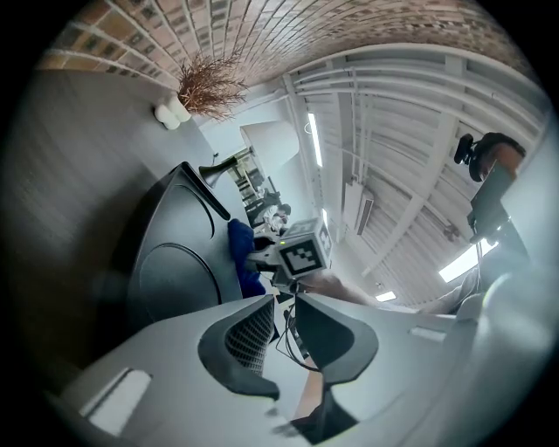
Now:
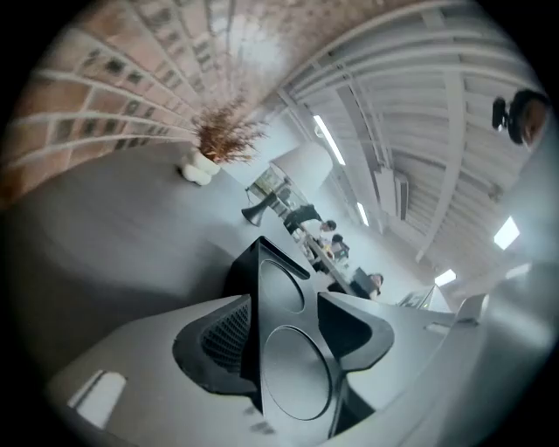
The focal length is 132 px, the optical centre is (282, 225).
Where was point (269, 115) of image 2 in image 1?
[267, 96]
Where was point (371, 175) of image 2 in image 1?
[343, 185]
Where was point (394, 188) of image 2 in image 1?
[359, 203]
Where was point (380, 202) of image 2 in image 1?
[343, 213]
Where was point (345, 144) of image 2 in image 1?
[328, 149]
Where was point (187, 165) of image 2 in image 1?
[161, 105]
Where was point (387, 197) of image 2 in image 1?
[350, 209]
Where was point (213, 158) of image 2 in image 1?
[186, 104]
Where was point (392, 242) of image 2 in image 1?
[345, 251]
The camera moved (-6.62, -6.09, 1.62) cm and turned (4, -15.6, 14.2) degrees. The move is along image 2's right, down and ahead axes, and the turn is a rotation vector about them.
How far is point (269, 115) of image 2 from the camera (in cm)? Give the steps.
In image 1: (267, 96)
Lens distortion: too large to triangulate
Estimated depth ≈ 266.3 cm
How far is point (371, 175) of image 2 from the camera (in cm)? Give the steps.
In image 1: (343, 185)
Lens distortion: too large to triangulate
Estimated depth ≈ 249.6 cm
